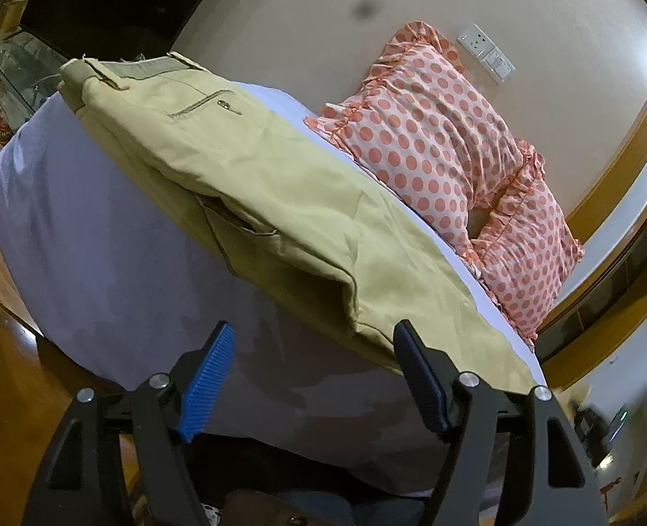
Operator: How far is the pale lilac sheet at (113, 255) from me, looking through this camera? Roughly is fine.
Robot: Its depth is about 160 mm.
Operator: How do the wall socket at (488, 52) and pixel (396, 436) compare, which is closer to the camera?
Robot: Pixel (396, 436), by the look of it.
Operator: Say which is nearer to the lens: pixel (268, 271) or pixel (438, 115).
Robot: Pixel (268, 271), I think.
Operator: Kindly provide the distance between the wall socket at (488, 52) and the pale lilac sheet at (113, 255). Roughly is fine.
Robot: Estimated: 931 mm.
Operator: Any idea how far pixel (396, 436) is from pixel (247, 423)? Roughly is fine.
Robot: My estimate is 167 mm.
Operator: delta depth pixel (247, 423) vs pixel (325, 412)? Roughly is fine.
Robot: That's about 38 mm.
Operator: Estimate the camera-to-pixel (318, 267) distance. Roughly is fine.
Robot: Maybe 131 mm.
